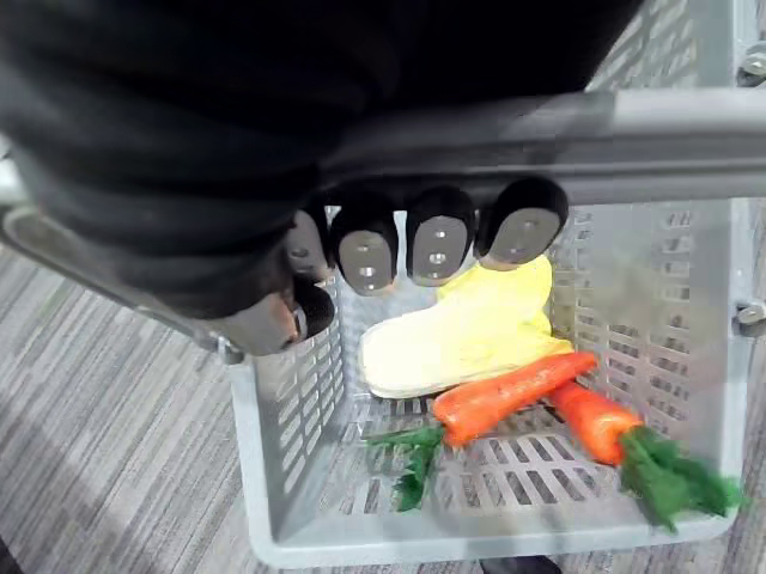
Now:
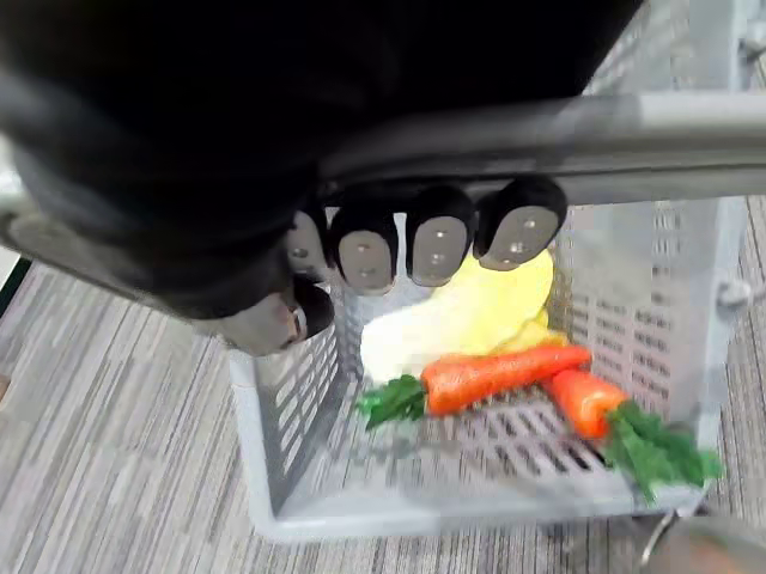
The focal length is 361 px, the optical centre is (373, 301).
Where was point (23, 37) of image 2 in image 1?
on the gripper
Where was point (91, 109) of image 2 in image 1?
on the gripper
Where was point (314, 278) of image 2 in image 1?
on the gripper
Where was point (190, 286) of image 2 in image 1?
on the gripper
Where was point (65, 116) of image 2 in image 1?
on the gripper
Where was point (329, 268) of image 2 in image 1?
on the gripper
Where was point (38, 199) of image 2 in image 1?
on the gripper
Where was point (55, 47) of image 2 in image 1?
on the gripper
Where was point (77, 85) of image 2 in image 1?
on the gripper
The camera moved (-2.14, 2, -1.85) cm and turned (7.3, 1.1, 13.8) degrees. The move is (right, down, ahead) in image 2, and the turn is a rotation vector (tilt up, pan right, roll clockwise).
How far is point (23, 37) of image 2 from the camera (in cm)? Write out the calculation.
Match in image 1: it moves with the camera, so can't triangulate
Depth by eye ≈ 3.9 cm
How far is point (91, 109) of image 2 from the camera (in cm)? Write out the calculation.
Match in image 1: it moves with the camera, so can't triangulate
Depth by eye ≈ 4.4 cm
